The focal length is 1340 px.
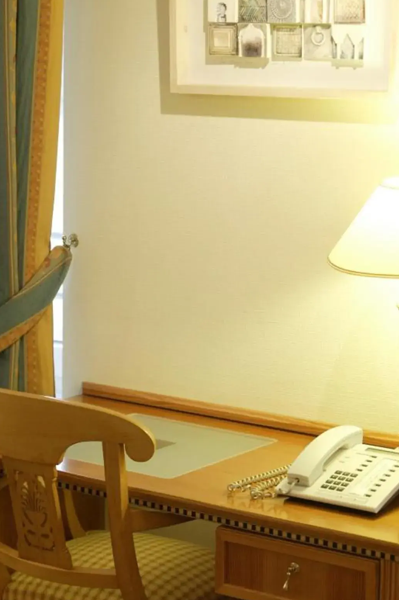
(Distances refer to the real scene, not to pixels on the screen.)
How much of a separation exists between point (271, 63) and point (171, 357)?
0.74 m

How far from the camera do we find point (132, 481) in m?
2.58

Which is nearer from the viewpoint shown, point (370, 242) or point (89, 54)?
point (370, 242)

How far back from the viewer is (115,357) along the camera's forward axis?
326 cm

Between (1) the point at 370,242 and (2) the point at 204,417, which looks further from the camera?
(2) the point at 204,417

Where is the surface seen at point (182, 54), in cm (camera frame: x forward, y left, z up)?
(299, 4, 55)

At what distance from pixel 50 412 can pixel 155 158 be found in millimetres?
862

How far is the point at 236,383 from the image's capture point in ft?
10.0

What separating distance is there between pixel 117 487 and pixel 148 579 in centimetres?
29

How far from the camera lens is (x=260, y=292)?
2.99 m

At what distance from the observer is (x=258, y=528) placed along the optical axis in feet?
7.81

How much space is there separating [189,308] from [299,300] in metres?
0.30

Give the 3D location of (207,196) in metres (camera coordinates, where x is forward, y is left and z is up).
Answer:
(3.05, -0.02, 0.24)

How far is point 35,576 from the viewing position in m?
2.67

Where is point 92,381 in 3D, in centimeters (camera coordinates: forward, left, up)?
(332, 26, -20)

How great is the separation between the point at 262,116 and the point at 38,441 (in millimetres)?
902

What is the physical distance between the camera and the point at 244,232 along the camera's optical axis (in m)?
3.00

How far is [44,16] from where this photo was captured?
3066 mm

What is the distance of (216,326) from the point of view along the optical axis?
3.08 meters

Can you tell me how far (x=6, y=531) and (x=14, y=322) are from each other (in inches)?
19.3

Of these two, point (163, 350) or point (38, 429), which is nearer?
point (38, 429)
